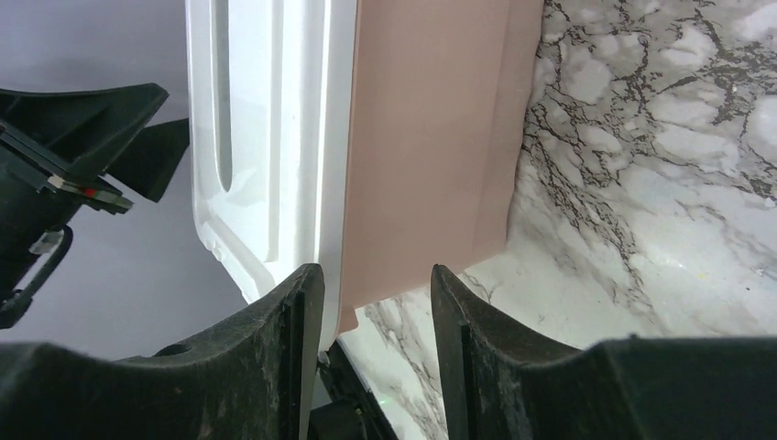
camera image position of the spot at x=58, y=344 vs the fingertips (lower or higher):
lower
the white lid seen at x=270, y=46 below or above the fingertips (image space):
above
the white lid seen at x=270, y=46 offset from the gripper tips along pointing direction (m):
0.067
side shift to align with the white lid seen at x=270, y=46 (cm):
left by 4.0
